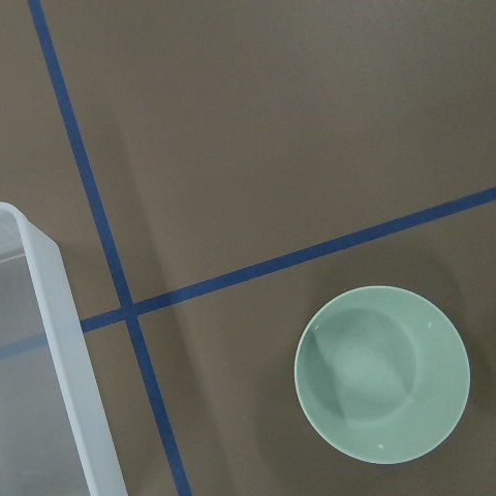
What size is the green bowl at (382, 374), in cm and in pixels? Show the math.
Real size ≈ 12.4 cm
Opposite edges: (382, 286), (382, 463)
Apparent size = 463 - 286 = 177 px
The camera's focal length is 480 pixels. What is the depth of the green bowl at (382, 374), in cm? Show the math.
Depth = focal length × real size / apparent size = 480 × 12.4 / 177 = 33.6 cm
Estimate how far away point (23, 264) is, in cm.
38.4
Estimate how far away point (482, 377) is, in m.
0.368
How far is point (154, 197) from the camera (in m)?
0.387
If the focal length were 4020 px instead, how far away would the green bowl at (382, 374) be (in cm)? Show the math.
Depth = focal length × real size / apparent size = 4020 × 12.4 / 177 = 281.6 cm
